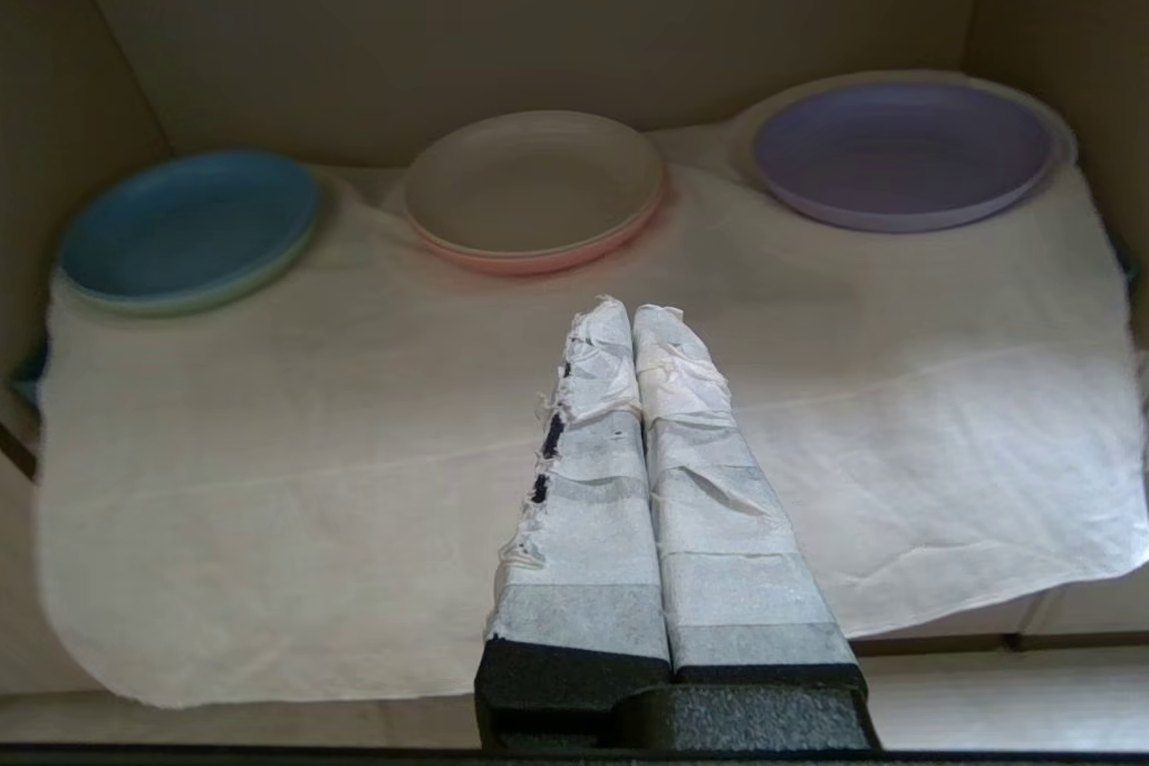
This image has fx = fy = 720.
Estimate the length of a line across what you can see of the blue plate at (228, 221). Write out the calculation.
Real size ≈ 19.4 cm
Opposite edges: (66, 276), (317, 192)
Apparent size = √((317 - 66)² + (276 - 192)²) = 265 px
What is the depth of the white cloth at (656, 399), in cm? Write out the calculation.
Real size ≈ 72.5 cm
Opposite edges: (40, 477), (1129, 340)
Apparent size = √((1129 - 40)² + (477 - 340)²) = 1098 px
Depth = focal length · real size / apparent size = 720 · 72.5 / 1098 = 47.5 cm
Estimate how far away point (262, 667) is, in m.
0.460
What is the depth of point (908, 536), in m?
0.462
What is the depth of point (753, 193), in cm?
52.8
